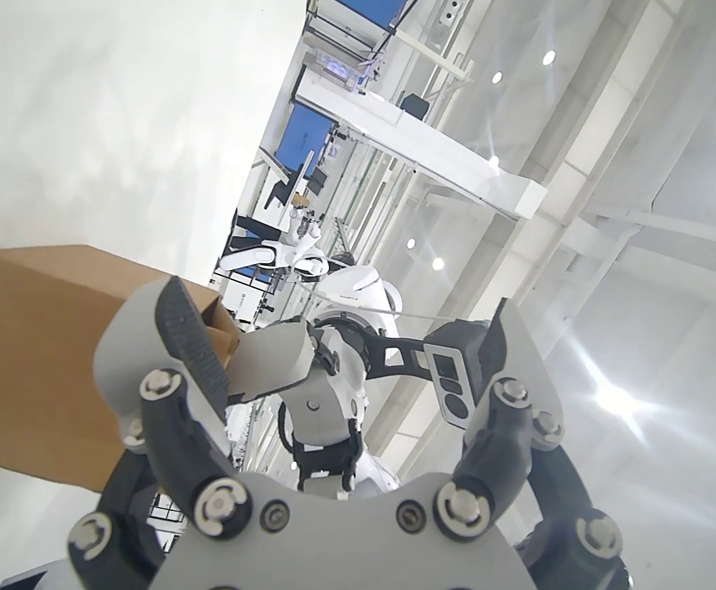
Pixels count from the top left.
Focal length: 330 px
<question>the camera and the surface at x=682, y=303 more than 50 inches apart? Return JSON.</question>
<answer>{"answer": true}</answer>
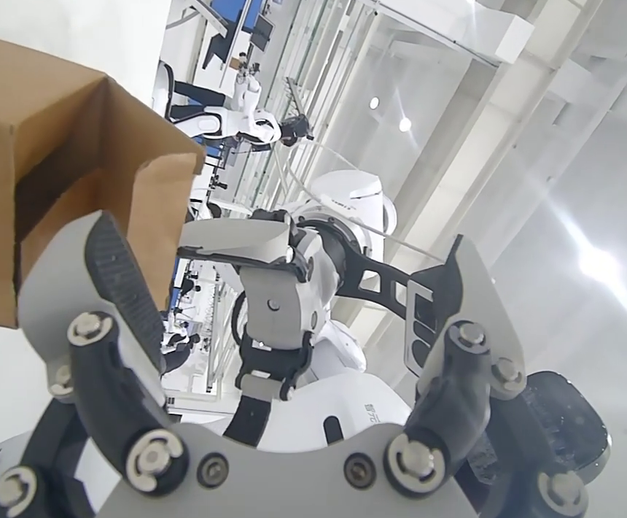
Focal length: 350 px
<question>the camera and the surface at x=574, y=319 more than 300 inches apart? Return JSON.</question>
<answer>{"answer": false}</answer>
